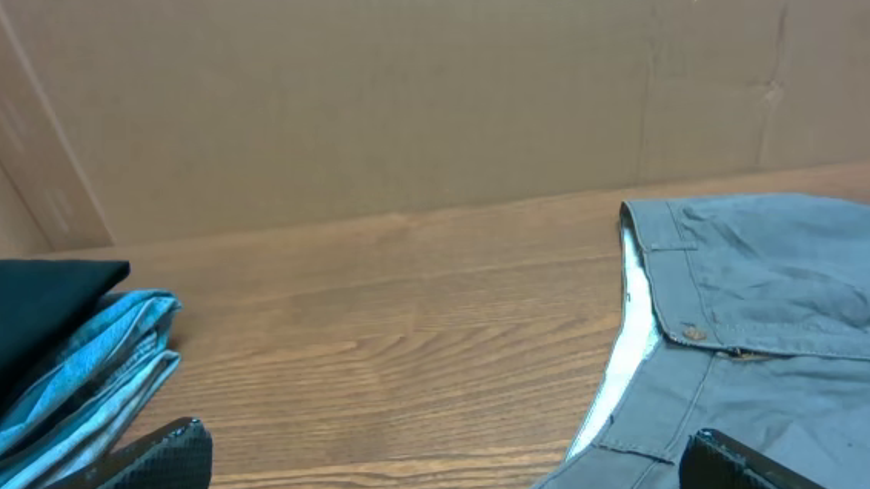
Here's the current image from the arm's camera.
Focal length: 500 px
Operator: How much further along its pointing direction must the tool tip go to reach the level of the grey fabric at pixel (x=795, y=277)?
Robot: 28.2 centimetres
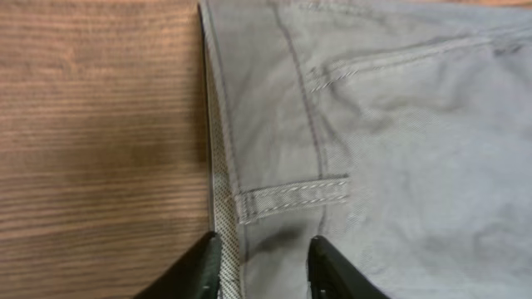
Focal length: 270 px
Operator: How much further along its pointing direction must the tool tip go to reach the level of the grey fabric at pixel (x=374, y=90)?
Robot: 10.1 centimetres
